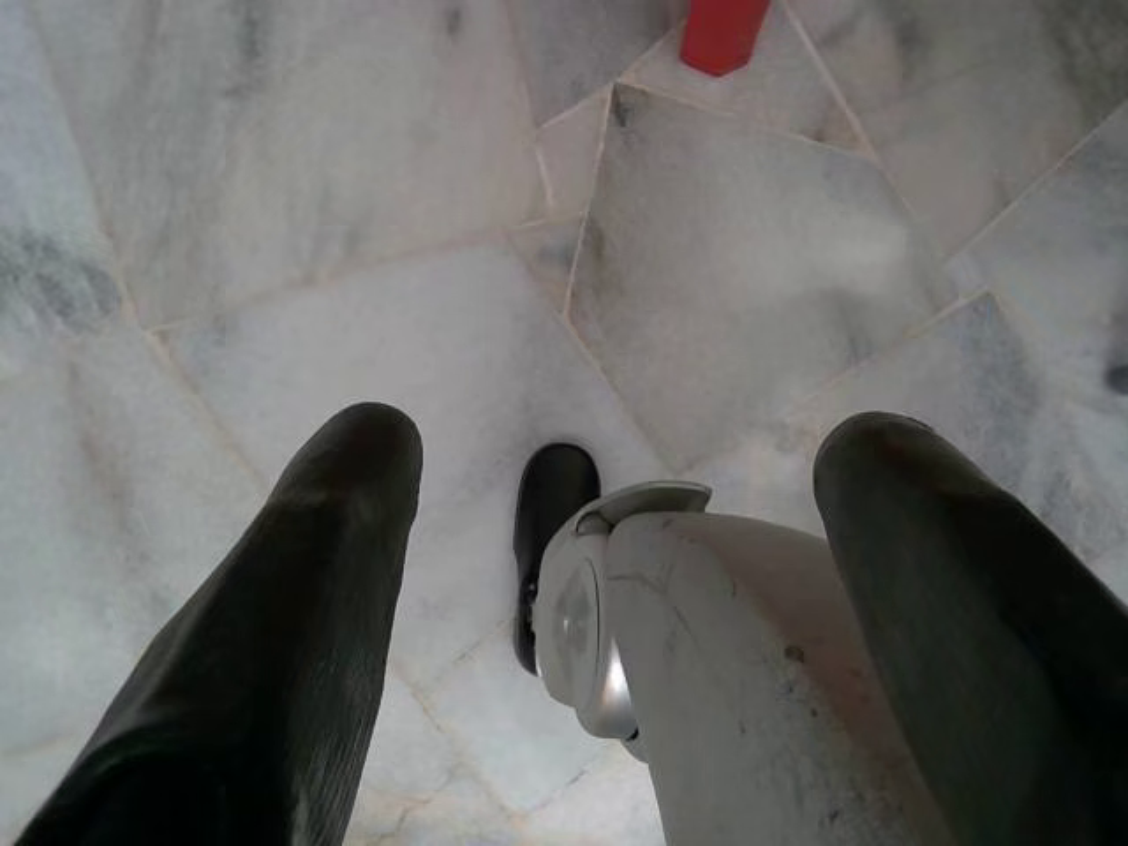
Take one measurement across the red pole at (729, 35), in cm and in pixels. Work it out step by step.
Actual size: about 5.5 cm
Edge pixels: (688, 26), (753, 40)
Size in pixels = sqrt((753 - 688)^2 + (40 - 26)^2) = 66 px
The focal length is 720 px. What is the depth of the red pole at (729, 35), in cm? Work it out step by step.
Distance = focal length * actual size / size in pixels = 720 * 5.5 / 66 = 60.0 cm
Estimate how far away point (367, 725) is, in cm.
8.5
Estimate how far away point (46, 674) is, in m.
0.609
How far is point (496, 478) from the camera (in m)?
0.622
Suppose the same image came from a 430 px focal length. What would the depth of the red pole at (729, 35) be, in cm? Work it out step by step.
Distance = focal length * actual size / size in pixels = 430 * 5.5 / 66 = 35.8 cm
